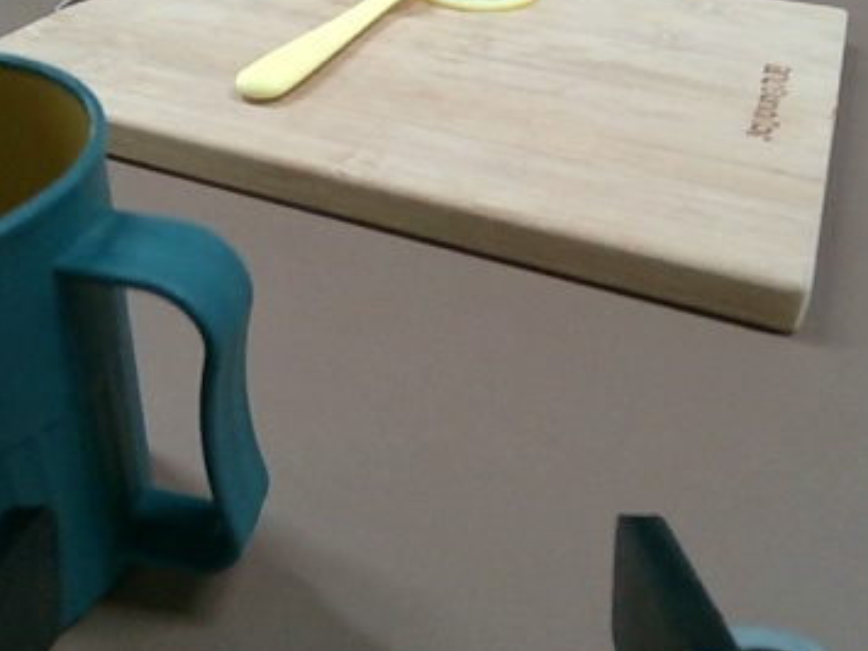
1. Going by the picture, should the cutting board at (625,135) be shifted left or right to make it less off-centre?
left
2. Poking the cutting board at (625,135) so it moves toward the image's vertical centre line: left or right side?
right
